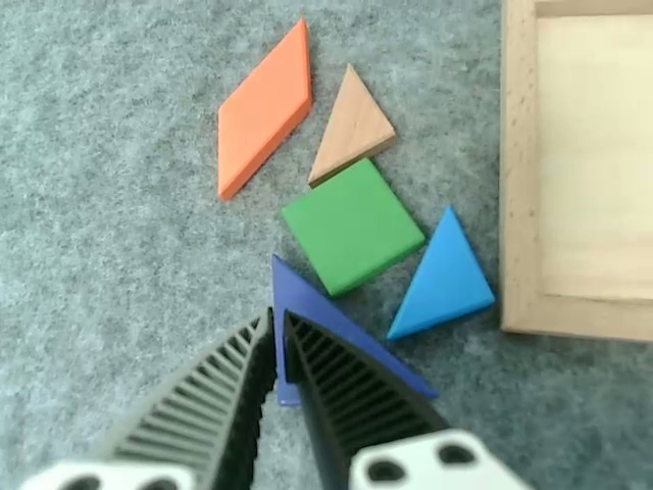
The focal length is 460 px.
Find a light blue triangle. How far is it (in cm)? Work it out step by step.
Position in the image: (441, 281)
Edges: (417, 271), (489, 305)
Apparent span = sqrt((489 - 417)^2 + (305 - 271)^2) = 80 px
Physical span ≈ 2.2 cm
Depth = focal length * physical span / apparent span = 460 * 2.2 / 80 = 12.7 cm
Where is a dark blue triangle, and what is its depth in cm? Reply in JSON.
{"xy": [296, 291], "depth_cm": 13.8}
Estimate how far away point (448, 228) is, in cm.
14.0
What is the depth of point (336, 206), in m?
0.151
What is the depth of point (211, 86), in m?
0.183
